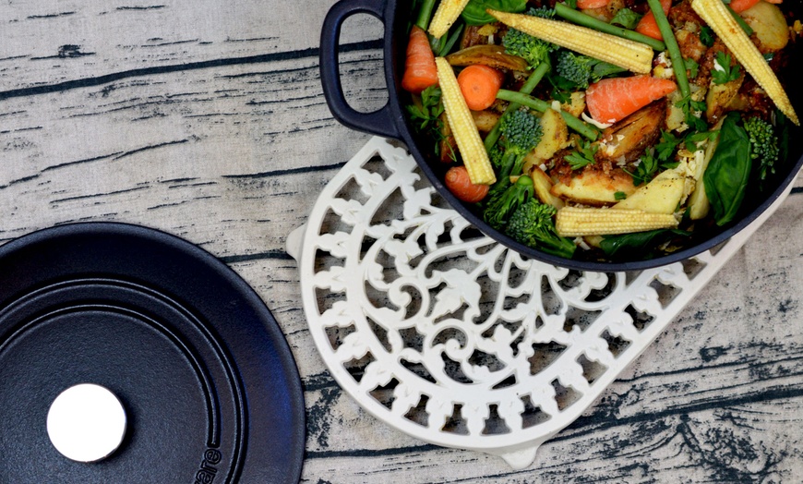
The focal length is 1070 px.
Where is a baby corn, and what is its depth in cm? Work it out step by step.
Pixel: (582, 41)
Edges: (488, 11), (651, 61)
Apparent size = √((651 − 488)² + (61 − 11)²) = 170 px
Physical size ≈ 9.0 cm
Distance from the camera = focal length × physical size ÷ apparent size = 1070 × 9.0 ÷ 170 = 56.6 cm
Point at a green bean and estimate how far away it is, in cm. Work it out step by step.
Pixel: (545, 107)
Edges: (499, 90), (598, 133)
Apparent size = √((598 − 499)² + (133 − 90)²) = 108 px
Physical size ≈ 5.8 cm
Distance from the camera = focal length × physical size ÷ apparent size = 1070 × 5.8 ÷ 108 = 57.5 cm
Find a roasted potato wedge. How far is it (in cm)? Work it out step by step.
Pixel: (487, 57)
Edges: (447, 55), (526, 61)
Apparent size = √((526 − 447)² + (61 − 55)²) = 79 px
Physical size ≈ 4.3 cm
Distance from the camera = focal length × physical size ÷ apparent size = 1070 × 4.3 ÷ 79 = 58.2 cm
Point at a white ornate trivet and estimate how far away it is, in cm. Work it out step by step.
Pixel: (468, 315)
Edges: (287, 248), (634, 356)
Apparent size = √((634 − 287)² + (356 − 248)²) = 363 px
Physical size ≈ 21.5 cm
Distance from the camera = focal length × physical size ÷ apparent size = 1070 × 21.5 ÷ 363 = 63.4 cm
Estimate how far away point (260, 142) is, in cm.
65.5
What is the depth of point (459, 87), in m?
0.571
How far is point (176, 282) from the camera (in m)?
0.648
